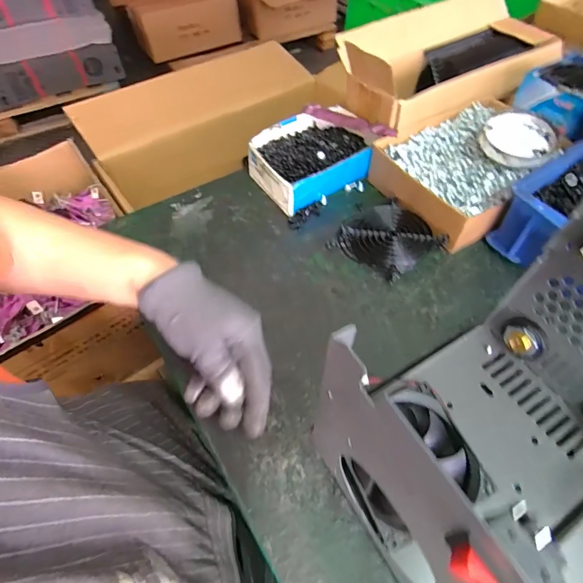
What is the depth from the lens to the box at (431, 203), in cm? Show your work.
Edges: (451, 110), (451, 252)
True size across the view ≈ 18.2 cm
Apparent size = 252 - 110 = 142 px
Focal length ≈ 390 px
Depth = focal length · true size / apparent size = 390 · 18.2 / 142 = 50.0 cm
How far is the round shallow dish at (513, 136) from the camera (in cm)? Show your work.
Edges: (478, 140), (558, 140)
True size across the view ≈ 10.1 cm
Apparent size = 558 - 478 = 80 px
Depth = focal length · true size / apparent size = 390 · 10.1 / 80 = 49.2 cm
